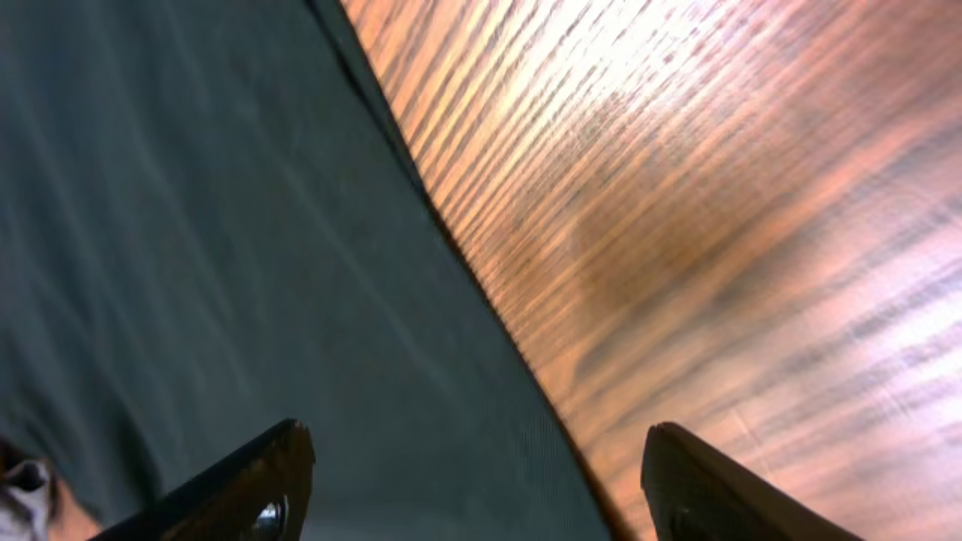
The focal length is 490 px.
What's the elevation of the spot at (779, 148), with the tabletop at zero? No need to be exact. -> Its height is 0 centimetres.
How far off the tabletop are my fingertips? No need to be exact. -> The tips are 5 centimetres up.
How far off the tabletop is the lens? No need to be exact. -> The camera is at 11 centimetres.
